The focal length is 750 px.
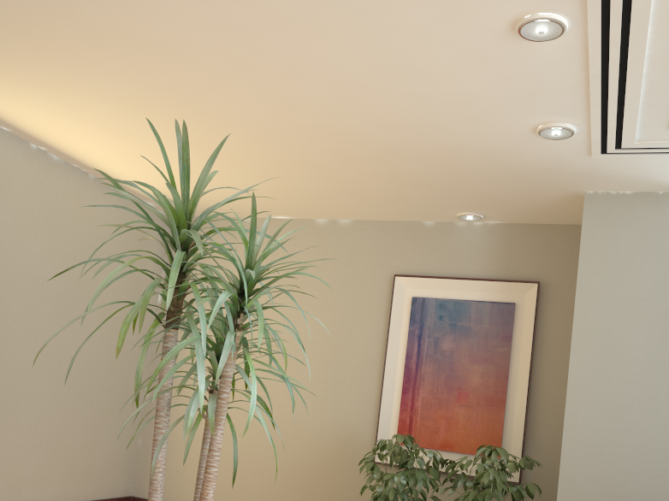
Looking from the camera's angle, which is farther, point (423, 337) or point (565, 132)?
point (423, 337)

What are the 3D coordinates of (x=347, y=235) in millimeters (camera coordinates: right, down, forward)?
(126, -137, 7314)

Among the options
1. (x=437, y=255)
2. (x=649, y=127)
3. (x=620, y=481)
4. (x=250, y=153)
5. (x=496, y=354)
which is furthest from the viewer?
(x=437, y=255)

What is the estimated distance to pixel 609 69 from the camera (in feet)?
12.7

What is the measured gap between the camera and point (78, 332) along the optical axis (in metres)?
6.65

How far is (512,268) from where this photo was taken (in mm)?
6730

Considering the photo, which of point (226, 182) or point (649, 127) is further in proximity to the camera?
point (226, 182)

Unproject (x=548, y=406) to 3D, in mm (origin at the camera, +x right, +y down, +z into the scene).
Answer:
(1813, 1320, 6345)

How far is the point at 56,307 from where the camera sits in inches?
251

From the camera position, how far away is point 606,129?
4599mm

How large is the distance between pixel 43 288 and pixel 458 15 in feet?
13.9

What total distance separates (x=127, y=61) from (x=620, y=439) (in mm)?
4072

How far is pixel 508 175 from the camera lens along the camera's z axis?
560 cm

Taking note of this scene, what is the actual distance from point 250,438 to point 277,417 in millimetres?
350

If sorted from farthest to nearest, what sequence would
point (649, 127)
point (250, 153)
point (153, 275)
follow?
point (153, 275) > point (250, 153) > point (649, 127)

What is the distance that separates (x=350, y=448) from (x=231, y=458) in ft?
4.02

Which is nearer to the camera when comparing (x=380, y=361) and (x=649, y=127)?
(x=649, y=127)

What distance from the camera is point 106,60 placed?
4.42 m

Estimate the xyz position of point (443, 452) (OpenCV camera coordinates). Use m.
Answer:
(0.96, 1.77, 6.51)

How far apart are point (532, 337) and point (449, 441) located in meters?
1.15

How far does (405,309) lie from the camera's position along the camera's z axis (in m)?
6.93

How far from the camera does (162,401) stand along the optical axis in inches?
89.4

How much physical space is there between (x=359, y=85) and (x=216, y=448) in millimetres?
2721
